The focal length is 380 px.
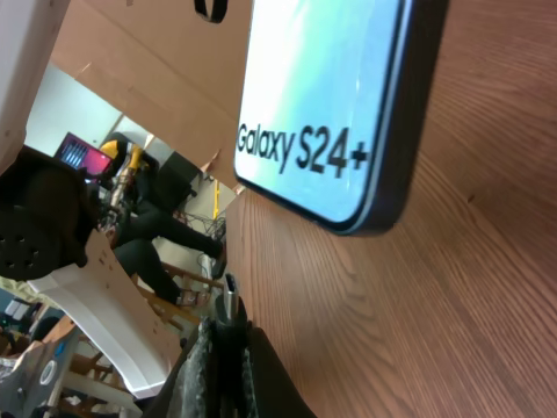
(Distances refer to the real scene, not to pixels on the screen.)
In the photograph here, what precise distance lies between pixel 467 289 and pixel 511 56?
1.086 ft

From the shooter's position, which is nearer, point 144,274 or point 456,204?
point 456,204

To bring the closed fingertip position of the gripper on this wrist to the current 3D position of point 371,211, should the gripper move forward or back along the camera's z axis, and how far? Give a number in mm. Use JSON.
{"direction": "back", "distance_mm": 28}

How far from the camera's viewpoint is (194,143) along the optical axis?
85.4 cm

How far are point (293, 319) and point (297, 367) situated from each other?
0.07 meters

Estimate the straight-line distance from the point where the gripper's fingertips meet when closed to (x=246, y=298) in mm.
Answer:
584

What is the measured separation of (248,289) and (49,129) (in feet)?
11.71

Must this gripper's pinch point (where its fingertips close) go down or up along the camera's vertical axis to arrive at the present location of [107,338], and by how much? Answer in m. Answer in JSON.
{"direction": "down", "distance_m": 0.087}

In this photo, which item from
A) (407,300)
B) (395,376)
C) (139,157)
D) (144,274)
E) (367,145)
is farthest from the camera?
(139,157)

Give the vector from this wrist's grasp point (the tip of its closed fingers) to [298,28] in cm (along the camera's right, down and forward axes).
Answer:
(1.5, -8.1, 0.4)

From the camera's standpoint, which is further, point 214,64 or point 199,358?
point 214,64

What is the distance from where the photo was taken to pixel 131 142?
134.63 inches

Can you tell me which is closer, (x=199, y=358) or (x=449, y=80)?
(x=199, y=358)

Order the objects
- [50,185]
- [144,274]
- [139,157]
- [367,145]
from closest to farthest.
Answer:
[367,145] → [50,185] → [144,274] → [139,157]

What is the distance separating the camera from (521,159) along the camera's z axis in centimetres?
42.7

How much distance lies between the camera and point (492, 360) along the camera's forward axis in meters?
0.34

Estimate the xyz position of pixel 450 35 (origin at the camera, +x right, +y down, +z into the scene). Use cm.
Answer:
(28.2, -28.7, 64.7)

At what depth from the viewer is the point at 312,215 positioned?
0.08 m

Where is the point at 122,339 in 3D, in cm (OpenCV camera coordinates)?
(-14.8, 12.4, 34.4)

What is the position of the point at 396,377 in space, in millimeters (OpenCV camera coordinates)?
(117, 169, 390)

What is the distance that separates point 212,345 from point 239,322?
0.01m

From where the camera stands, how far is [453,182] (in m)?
0.47

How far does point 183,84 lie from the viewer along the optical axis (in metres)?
0.80

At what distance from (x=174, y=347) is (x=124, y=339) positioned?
2.87 inches

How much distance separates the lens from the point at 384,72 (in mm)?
65

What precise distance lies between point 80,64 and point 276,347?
0.70m

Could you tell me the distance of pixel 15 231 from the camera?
23.6 centimetres
